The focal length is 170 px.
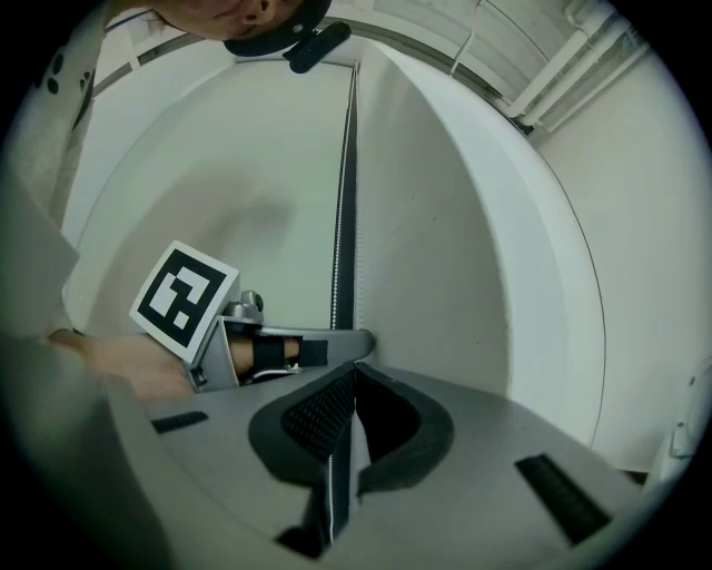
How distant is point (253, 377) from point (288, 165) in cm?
35.5

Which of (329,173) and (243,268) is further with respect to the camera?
(329,173)

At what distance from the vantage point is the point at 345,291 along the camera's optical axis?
242 mm

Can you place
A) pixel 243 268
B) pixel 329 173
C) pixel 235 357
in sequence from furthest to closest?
pixel 329 173, pixel 243 268, pixel 235 357

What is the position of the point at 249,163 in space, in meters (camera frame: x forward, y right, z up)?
(0.259, -0.212, 0.236)

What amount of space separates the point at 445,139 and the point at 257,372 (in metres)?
0.192

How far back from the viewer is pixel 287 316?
0.724 ft

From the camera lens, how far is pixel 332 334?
123 millimetres

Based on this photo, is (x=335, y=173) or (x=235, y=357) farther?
(x=335, y=173)

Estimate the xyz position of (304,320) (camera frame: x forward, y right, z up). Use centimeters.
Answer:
(22.5, -7.3, -5.2)

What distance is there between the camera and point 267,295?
221 mm

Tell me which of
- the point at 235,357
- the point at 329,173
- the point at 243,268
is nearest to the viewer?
the point at 235,357

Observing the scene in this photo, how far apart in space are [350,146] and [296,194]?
193 mm

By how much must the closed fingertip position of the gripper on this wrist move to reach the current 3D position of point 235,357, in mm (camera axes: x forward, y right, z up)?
(-17, -71, 4)

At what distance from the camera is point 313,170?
29.0 centimetres

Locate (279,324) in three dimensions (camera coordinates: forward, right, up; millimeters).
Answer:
(215, -105, -58)

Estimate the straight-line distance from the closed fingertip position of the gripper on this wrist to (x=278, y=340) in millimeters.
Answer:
48

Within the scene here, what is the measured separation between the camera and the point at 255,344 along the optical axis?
98mm

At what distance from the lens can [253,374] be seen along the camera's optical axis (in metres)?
0.094

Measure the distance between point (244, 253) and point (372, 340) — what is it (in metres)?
0.220

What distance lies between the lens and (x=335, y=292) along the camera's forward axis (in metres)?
0.241

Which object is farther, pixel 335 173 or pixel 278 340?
pixel 335 173

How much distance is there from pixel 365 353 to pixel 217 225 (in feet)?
0.949

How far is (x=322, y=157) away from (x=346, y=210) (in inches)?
6.06

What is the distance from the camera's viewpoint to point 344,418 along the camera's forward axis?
8.8 cm
